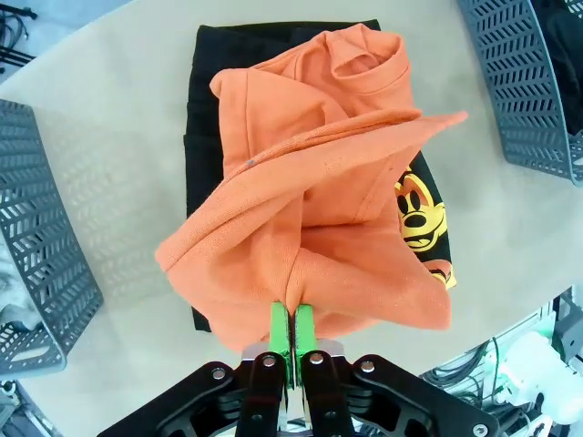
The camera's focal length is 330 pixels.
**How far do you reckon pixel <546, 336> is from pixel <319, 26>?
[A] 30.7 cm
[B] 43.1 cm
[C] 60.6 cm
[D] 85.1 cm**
[D]

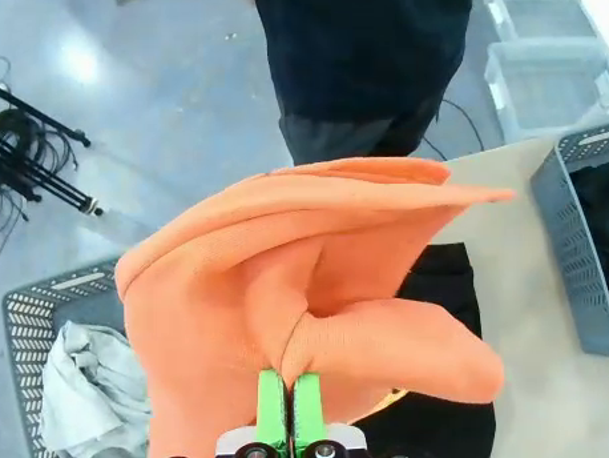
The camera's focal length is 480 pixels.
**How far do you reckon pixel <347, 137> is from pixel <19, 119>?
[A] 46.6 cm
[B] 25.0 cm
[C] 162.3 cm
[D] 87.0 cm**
[C]

